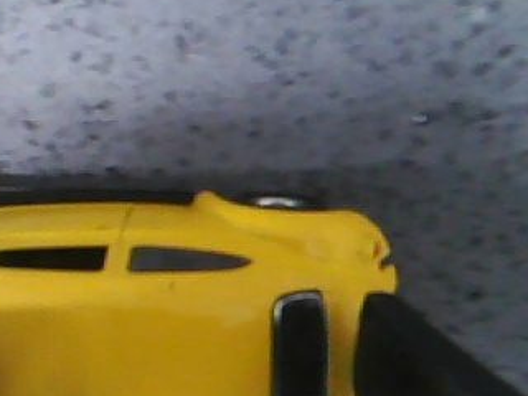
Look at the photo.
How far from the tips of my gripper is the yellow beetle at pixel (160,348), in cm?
Around 0.4 cm

